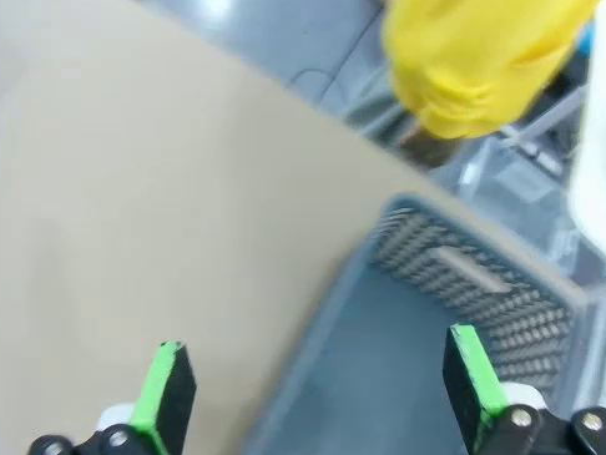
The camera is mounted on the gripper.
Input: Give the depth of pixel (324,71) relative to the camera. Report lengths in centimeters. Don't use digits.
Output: One hundred sixty-nine centimetres
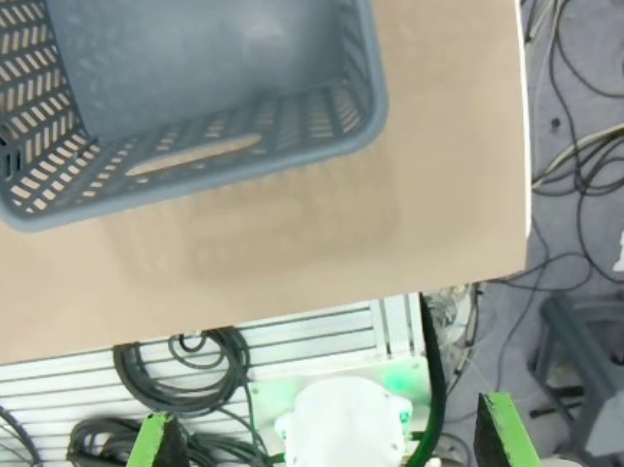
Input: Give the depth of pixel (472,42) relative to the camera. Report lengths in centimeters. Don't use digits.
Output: Thirty-four centimetres
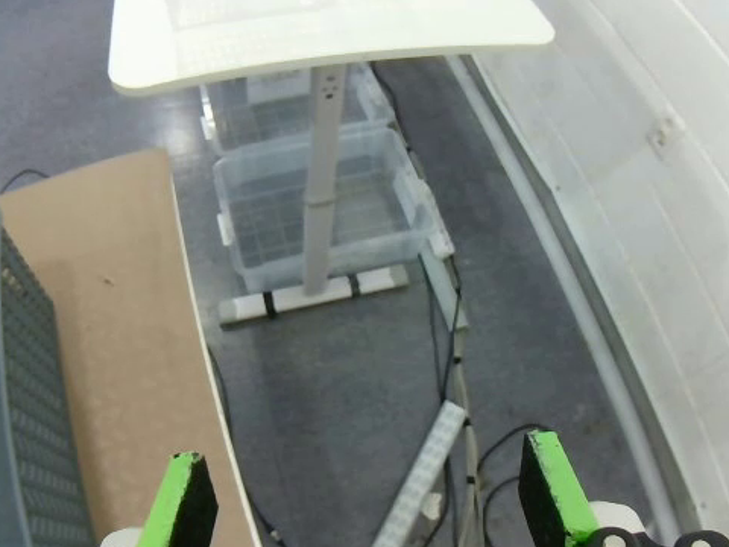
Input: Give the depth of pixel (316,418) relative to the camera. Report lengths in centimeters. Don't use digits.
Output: One hundred thirty centimetres
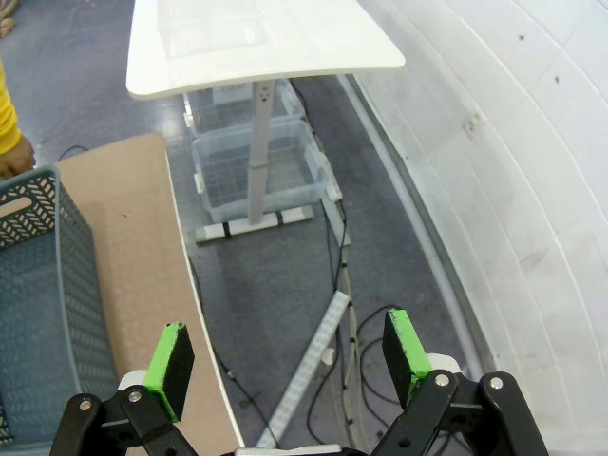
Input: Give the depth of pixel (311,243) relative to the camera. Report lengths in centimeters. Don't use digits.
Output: One hundred forty-four centimetres
